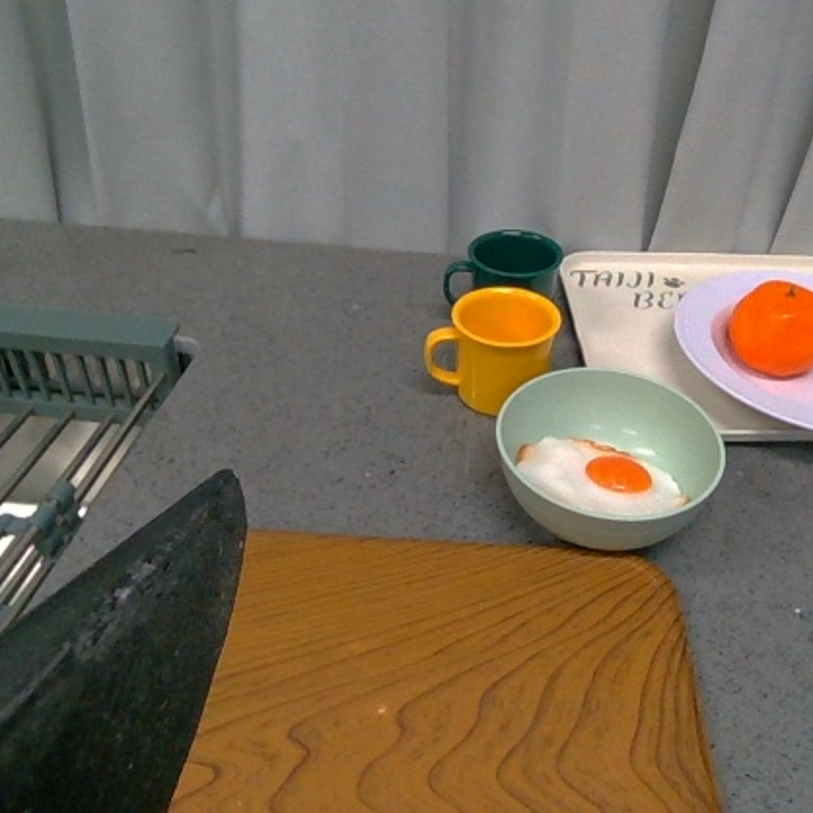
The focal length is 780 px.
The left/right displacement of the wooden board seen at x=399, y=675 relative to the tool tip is 53 mm to the left.
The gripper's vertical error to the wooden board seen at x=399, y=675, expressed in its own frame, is 250 mm down.
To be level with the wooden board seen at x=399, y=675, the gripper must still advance 166 mm.
